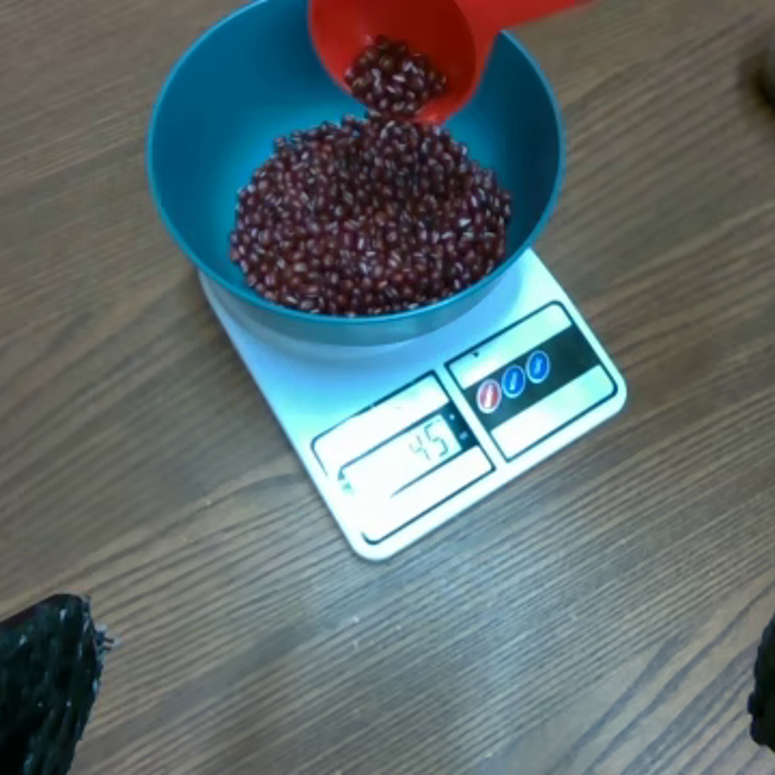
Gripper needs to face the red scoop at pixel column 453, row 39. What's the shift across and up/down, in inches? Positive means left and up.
(-0.2, +2.9)

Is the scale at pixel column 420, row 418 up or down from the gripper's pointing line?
down

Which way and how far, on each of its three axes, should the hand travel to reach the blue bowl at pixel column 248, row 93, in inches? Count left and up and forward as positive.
(+3.5, +2.1, +11.0)

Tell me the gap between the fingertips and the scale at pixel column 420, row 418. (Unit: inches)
9.2

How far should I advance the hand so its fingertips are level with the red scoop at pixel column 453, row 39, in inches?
7.8

